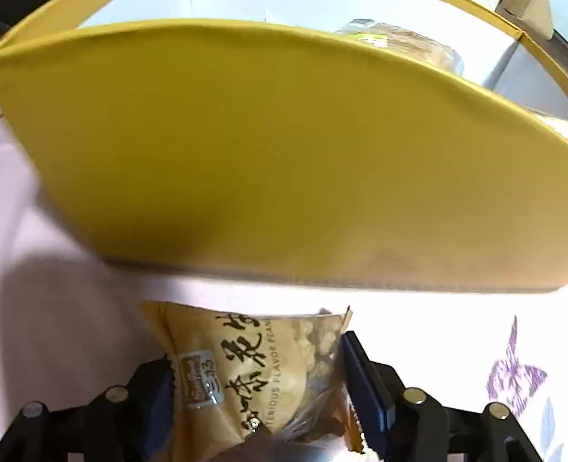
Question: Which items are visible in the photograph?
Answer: A yellow container with items inside it, a brown packet, a dark gripper and a pale patterned surface are visible.

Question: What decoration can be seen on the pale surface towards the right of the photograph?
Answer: The pale surface bears a purple, butterfly-like motif.

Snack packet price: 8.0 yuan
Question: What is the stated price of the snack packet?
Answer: 8.0 yuan

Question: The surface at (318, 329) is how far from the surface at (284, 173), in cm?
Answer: about 6.0 centimeters

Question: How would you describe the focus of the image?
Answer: The image is rather soft, with some blurring of edges and fine detail.

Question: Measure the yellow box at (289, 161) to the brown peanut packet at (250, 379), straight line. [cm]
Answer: about 6.5 centimeters

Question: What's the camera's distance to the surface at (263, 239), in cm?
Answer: about 10.6 centimeters

